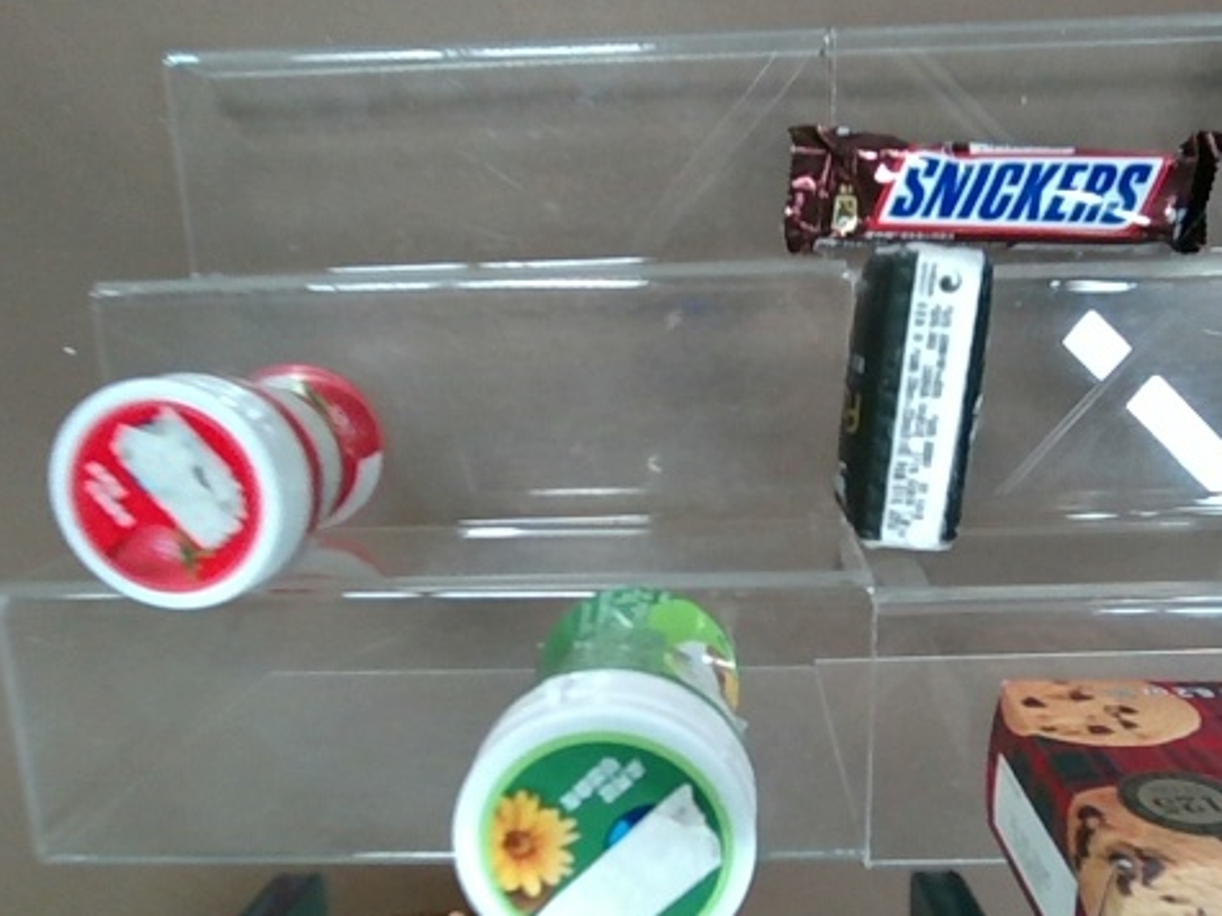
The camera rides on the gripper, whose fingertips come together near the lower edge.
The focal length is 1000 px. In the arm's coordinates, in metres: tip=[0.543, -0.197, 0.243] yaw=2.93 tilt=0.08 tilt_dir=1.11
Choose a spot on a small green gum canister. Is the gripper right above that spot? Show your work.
Small green gum canister: at (613, 796)
Spot straight below the gripper: (633, 822)
Gap right in the picture ≈ -0.003 m
Gap up in the picture ≈ 0.005 m
Picture right, in the arm's axes = (cos(yaw), sin(yaw)) = (cos(2.93), sin(2.93)) = (-0.978, 0.210)
Picture up, in the arm's axes = (-sin(yaw), cos(yaw)) = (-0.210, -0.978)
Move = gap right × picture right + gap up × picture up = -0.003 × (-0.978, 0.210) + 0.005 × (-0.210, -0.978) = (0.002, -0.006) m
New position = tip + move = (0.543, -0.197) + (0.002, -0.006) = (0.545, -0.203) m
Length of the move = √(0.002² + (-0.006)²) = 0.006 m
Lined up (within 0.02 m)? 0.006 < 0.02, so yes
